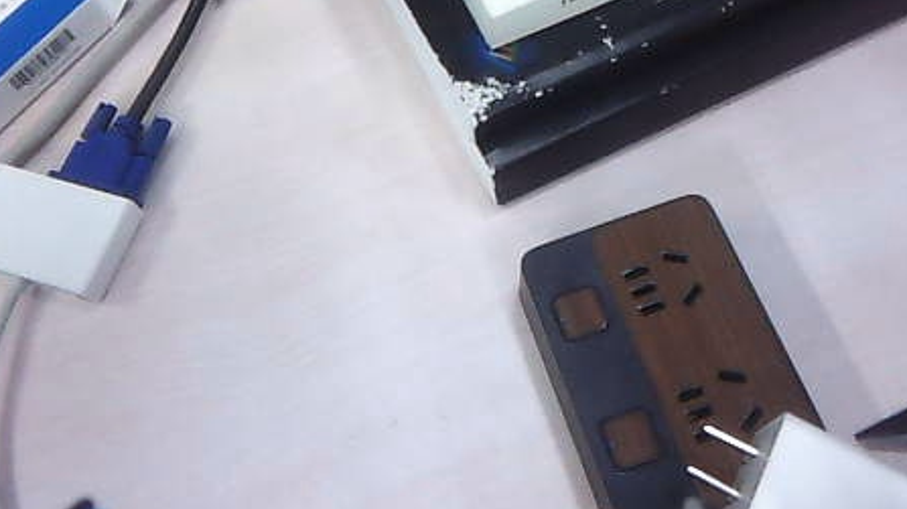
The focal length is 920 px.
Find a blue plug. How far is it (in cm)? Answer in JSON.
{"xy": [112, 155], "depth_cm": 35.9}
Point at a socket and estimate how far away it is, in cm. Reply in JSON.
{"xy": [658, 341], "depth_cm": 29.8}
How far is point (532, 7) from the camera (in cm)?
31.8
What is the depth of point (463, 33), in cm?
33.4
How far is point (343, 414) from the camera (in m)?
0.324
